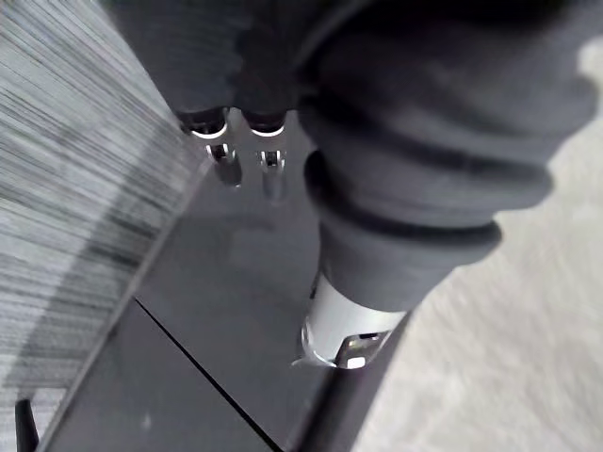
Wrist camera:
[request] How far away does the point at (233,101) sit from the point where this was shot?
[reply] Approx. 9.0 centimetres
[request] Next: the point at (405,199) or the point at (171,150), which is closer to the camera?
[reply] The point at (405,199)
[request] What is the distance between the camera and the point at (403,204)?
[reply] Approx. 5.8 centimetres
[request] Roughly how much farther back than the point at (175,88) is the point at (55,270)?
[reply] Approx. 46.5 centimetres
[request] How far does the camera sit from the point at (446,424)?
[reply] Approx. 16.5 centimetres
[request] In the actual world, the point at (55,270) is how far from the point at (175,88)?
[reply] Approx. 65.6 centimetres
